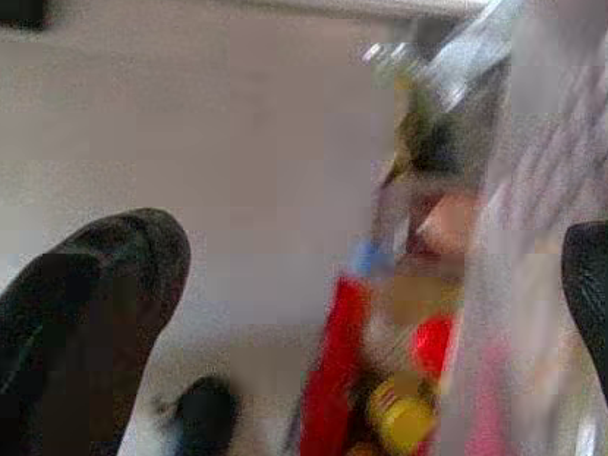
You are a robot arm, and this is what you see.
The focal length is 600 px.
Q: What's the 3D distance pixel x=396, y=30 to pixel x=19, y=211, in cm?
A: 49 cm.
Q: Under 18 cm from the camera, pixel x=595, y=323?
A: Yep.
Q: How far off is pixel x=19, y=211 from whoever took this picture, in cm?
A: 70 cm.
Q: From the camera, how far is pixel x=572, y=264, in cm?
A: 10 cm.
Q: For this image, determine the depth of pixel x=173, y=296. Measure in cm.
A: 10 cm.
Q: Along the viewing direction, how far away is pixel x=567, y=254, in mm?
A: 101 mm.
